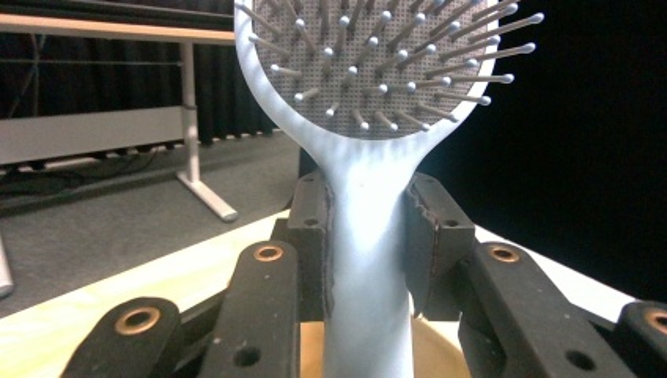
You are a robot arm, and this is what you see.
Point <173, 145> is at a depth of 77 in.
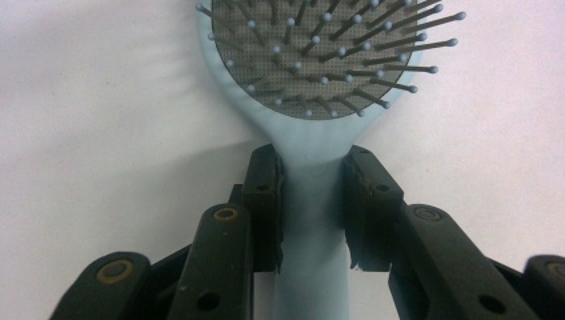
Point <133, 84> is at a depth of 4 in.
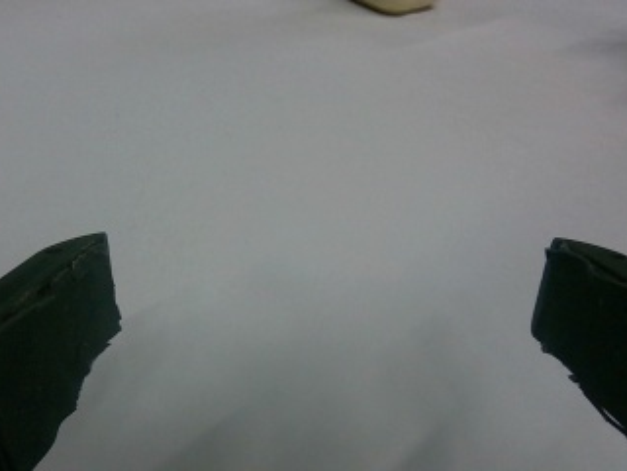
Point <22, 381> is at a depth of 2 in.
